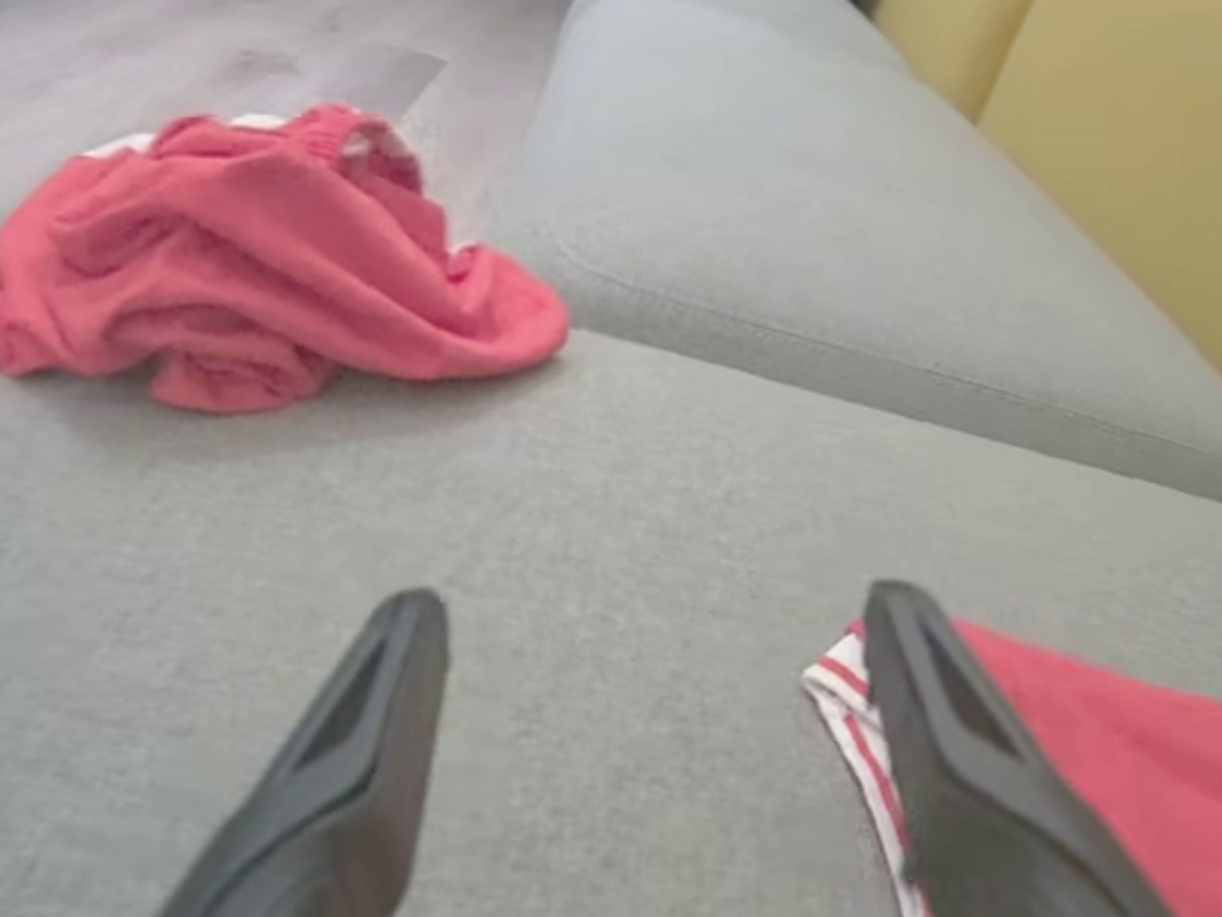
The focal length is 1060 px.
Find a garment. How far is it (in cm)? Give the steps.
Pixel: (228, 256)
Edge pixels: (233, 124), (259, 407)
Size in pixels = √((259 − 233)² + (407 − 124)²) = 284 px
Actual size ≈ 8.4 cm
Distance = focal length × actual size / size in pixels = 1060 × 8.4 / 284 = 31.4 cm
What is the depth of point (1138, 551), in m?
0.416
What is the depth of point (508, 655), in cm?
26.8
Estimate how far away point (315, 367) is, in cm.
34.1
